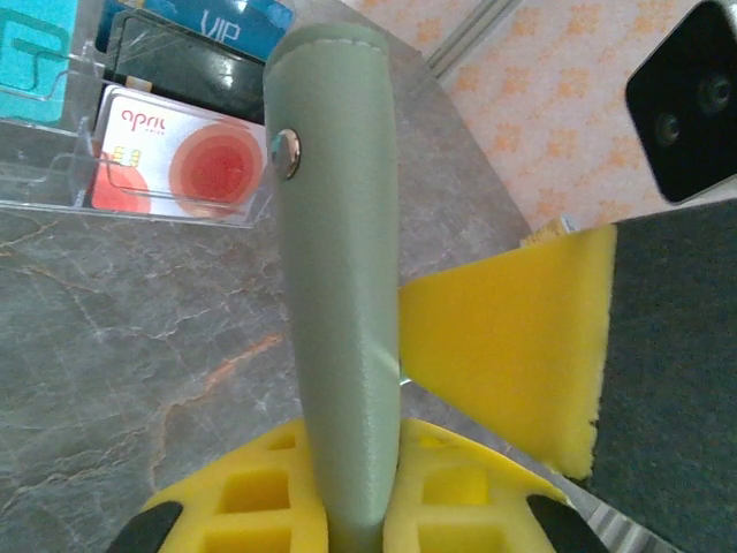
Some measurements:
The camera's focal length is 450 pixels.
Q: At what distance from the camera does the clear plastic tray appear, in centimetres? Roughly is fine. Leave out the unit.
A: 21
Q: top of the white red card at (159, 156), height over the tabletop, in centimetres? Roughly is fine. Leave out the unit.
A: 5
